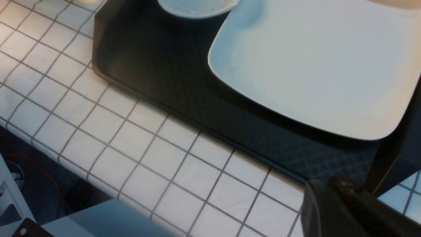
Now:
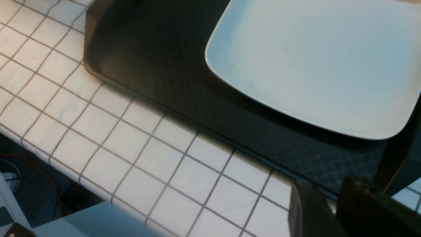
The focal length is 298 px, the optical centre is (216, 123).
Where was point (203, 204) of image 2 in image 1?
[205, 200]
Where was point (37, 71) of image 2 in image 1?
[46, 74]
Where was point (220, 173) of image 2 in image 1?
[221, 170]
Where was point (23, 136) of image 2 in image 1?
[33, 136]
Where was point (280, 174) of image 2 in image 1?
[277, 172]
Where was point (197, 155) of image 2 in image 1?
[199, 153]
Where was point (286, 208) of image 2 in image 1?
[284, 204]
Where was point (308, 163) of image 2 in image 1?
[305, 161]
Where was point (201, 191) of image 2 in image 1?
[203, 187]
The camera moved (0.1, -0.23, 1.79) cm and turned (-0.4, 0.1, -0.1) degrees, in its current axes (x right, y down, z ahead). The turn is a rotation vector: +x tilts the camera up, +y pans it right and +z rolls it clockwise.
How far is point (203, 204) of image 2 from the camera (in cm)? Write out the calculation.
Same point in image 1: (205, 200)
Lens distortion: small
Without the rotation = (205, 200) rotated by (0.4, -0.1, 0.1) degrees = (204, 198)
Parallax in y = 198 - 204 = -6 px, too small to triangulate
Depth by eye ≈ 33.2 cm
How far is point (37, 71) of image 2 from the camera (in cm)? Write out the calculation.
Same point in image 1: (46, 74)
Lens distortion: small
Without the rotation = (46, 74) rotated by (0.4, -0.1, 0.1) degrees = (45, 72)
Parallax in x = 45 - 37 = 8 px, too small to triangulate
Depth by eye ≈ 40.8 cm
